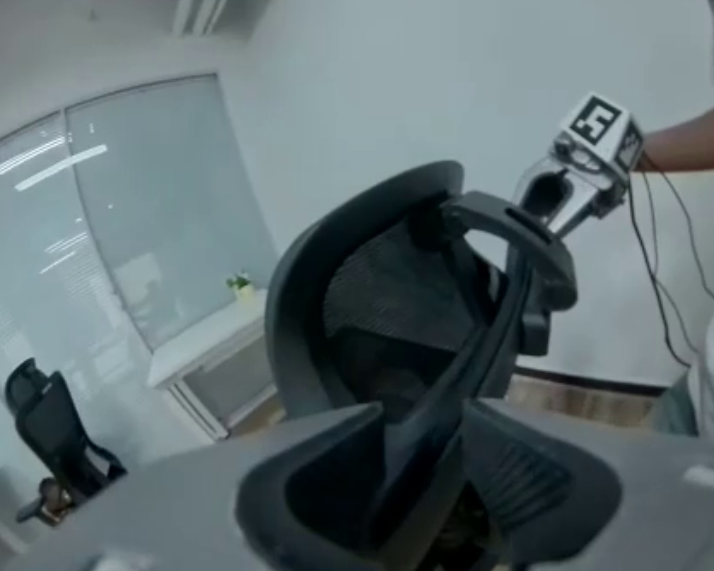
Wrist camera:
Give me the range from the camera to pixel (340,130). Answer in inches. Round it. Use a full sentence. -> In this image, the depth of pixel (340,130) is roughly 50 in.
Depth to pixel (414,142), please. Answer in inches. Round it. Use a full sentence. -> Looking through the camera, pixel (414,142) is about 40 in away.
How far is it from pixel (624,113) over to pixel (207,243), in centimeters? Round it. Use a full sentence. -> The 3D distance between pixel (624,113) and pixel (207,243) comes to 194 cm.
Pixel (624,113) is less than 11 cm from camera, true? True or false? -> False
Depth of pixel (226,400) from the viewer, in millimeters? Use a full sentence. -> Looking through the camera, pixel (226,400) is about 1622 mm away.
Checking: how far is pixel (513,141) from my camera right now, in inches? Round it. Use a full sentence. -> The z-distance from the camera to pixel (513,141) is 29 in.
